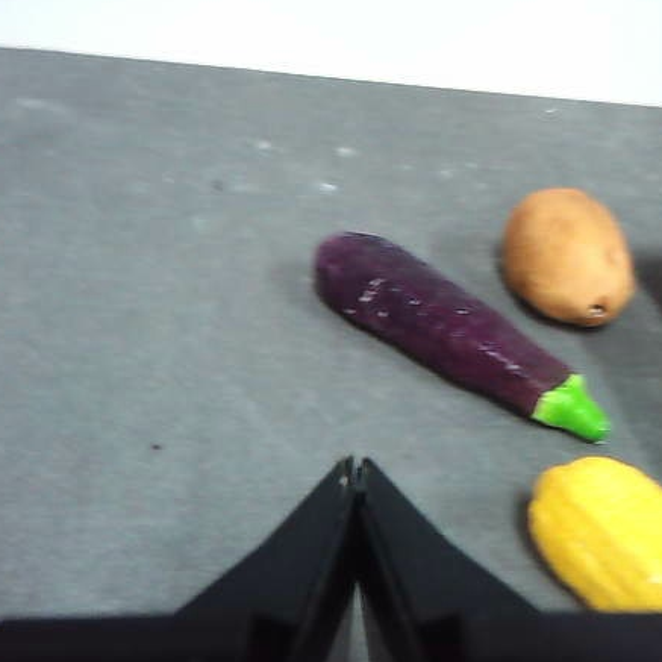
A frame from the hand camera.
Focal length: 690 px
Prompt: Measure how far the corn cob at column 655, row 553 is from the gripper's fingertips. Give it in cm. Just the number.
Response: 12.7

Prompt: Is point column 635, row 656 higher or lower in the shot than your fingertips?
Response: lower

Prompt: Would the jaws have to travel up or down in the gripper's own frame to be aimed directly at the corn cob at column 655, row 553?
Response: down

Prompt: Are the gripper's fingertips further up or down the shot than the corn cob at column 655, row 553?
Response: up

